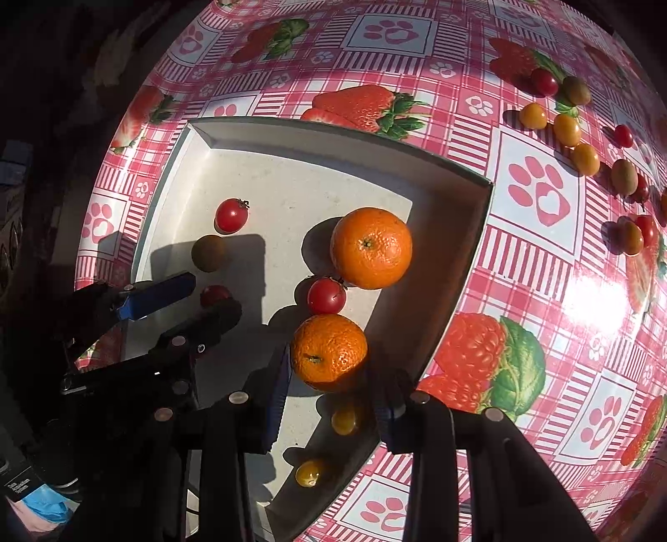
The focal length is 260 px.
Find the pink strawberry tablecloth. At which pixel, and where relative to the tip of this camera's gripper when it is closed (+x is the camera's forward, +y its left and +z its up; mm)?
[534, 267], offset (-18, -117, 46)

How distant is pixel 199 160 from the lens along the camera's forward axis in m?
0.180

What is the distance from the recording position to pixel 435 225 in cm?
12.9

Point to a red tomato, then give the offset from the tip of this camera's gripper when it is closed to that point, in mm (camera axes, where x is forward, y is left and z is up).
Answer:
[326, 296], offset (0, 1, 30)

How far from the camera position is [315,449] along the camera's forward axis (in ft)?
0.484

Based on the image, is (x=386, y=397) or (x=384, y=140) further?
(x=384, y=140)

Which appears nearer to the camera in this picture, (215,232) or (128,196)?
(215,232)

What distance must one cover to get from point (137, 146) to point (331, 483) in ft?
1.169

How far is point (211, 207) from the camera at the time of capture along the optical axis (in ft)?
0.581

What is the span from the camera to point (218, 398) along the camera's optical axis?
6.81 inches

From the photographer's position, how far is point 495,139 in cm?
11.6

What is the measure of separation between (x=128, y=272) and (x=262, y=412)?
24.8cm

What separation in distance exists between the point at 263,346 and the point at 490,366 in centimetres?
14.0

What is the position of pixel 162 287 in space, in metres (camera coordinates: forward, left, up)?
(0.141, 0.107, -0.002)

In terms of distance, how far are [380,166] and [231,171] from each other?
113 mm

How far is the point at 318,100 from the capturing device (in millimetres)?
153

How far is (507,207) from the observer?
116 millimetres

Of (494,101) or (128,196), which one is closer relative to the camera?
(494,101)

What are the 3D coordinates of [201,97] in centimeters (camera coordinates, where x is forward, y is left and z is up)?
(19.4, 13.3, 19.8)
